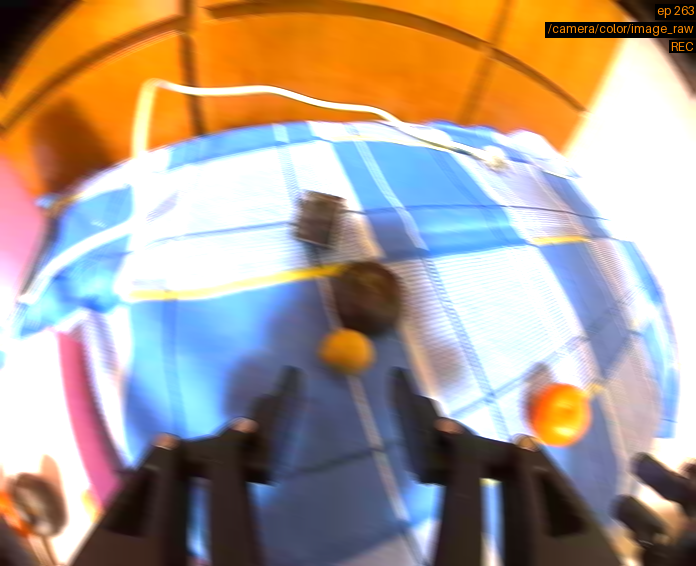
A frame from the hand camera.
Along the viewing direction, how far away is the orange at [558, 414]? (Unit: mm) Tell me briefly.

Around 111 millimeters.

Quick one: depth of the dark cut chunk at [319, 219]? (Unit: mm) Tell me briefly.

I'd say 152 millimeters.

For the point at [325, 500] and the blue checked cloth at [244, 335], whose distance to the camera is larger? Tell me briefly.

The farther one is the blue checked cloth at [244, 335].

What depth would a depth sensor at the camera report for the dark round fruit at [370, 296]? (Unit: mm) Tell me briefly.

The depth is 140 millimeters.

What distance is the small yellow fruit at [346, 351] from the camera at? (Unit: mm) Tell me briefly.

Roughly 126 millimeters from the viewpoint.

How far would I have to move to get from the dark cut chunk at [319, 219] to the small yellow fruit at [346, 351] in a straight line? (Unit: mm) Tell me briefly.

My estimate is 78 millimeters.

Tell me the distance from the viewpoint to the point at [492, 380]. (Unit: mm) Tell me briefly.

Roughly 148 millimeters from the viewpoint.

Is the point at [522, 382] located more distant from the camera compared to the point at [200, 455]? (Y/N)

Y.

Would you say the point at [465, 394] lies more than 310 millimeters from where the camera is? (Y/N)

N.

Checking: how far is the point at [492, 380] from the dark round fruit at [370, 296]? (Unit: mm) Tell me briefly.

roughly 97 millimeters

